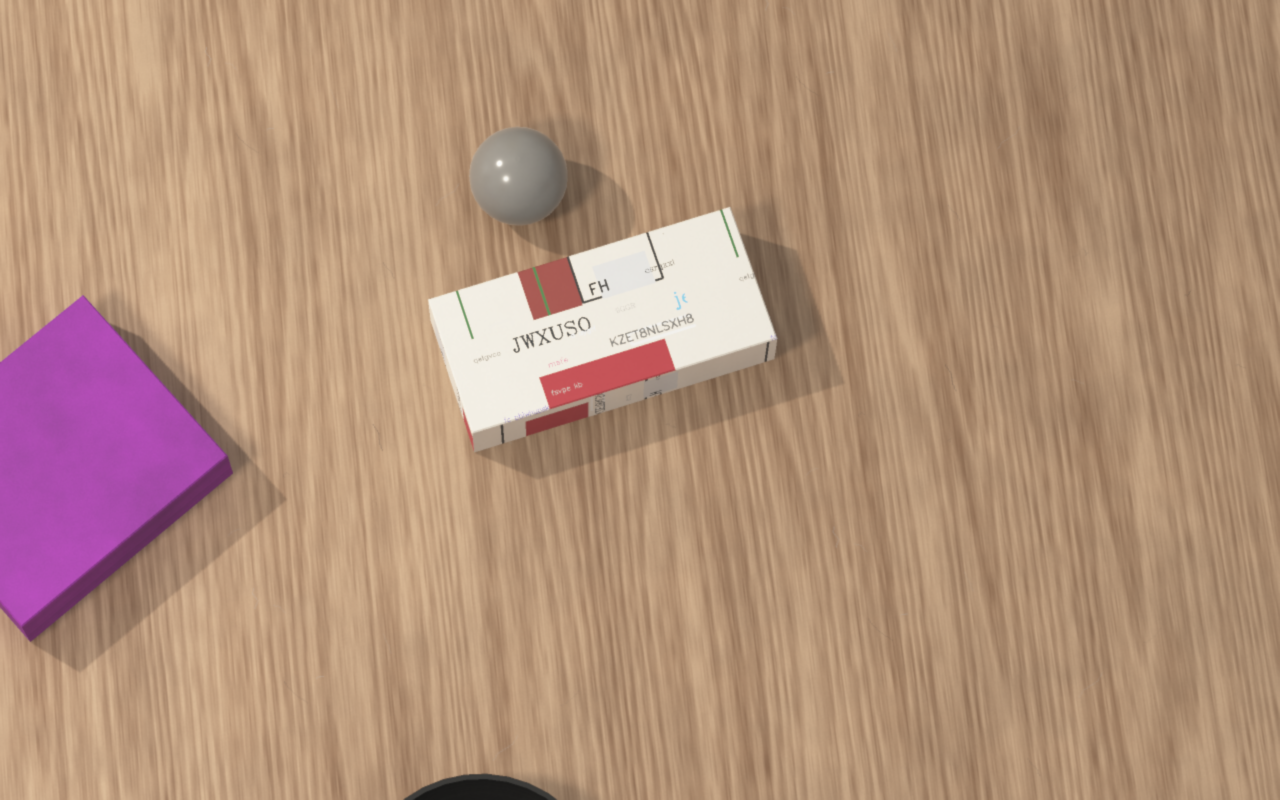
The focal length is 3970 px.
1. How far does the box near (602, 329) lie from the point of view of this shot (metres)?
2.25 m.
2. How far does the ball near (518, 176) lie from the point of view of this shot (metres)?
2.26 m.
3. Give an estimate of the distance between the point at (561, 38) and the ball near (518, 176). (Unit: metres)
0.12 m.
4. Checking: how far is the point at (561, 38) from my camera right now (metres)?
2.34 m.
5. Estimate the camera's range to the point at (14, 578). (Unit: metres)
2.20 m.
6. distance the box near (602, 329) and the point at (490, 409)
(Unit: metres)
0.08 m.
